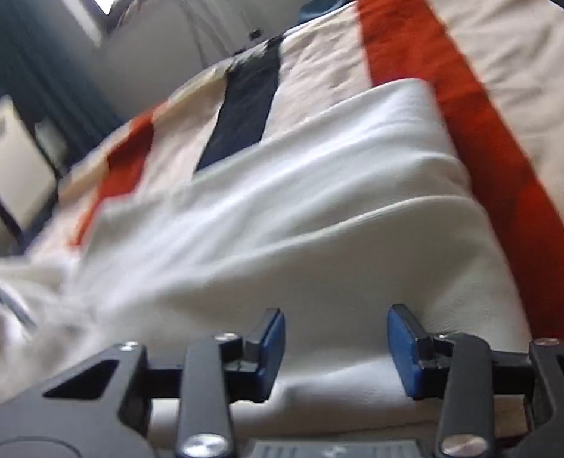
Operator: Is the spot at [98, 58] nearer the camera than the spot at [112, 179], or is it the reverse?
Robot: spot at [112, 179]
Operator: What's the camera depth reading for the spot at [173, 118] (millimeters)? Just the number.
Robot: 666
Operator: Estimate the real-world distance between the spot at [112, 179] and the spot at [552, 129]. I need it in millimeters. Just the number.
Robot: 592
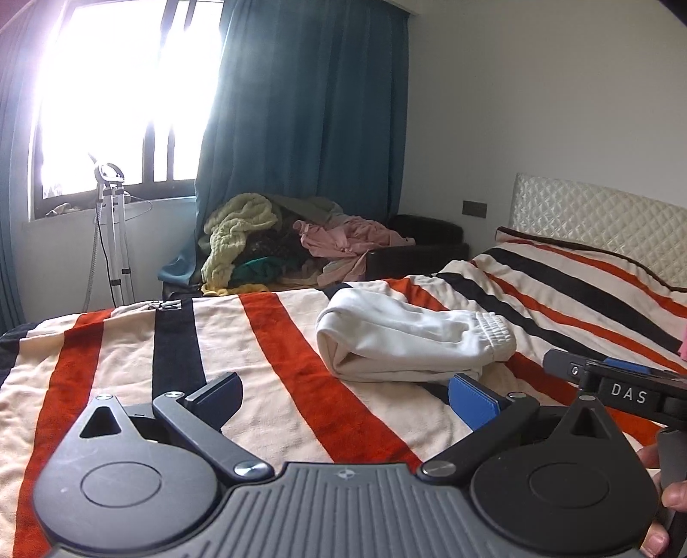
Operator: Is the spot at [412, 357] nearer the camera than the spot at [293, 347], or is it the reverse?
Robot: spot at [412, 357]
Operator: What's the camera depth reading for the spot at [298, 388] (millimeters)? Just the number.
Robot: 500
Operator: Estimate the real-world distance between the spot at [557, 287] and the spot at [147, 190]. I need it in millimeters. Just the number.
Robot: 2104
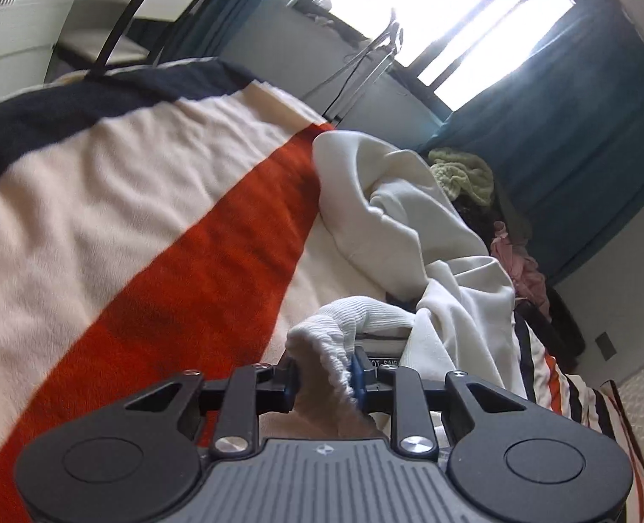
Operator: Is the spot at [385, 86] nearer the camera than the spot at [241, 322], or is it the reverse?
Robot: spot at [241, 322]
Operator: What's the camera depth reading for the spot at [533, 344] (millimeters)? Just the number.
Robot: 730
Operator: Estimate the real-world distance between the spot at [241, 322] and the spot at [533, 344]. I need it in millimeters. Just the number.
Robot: 852
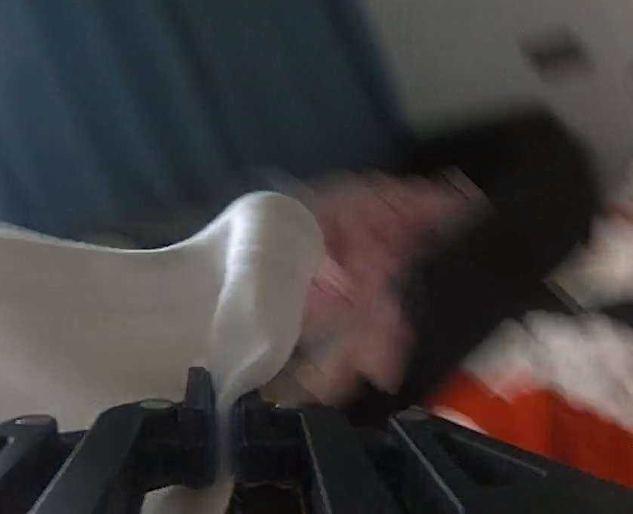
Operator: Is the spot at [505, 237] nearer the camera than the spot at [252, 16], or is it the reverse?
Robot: spot at [505, 237]
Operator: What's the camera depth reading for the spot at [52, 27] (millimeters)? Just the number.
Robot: 1339
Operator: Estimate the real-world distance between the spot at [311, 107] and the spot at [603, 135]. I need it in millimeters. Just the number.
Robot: 898
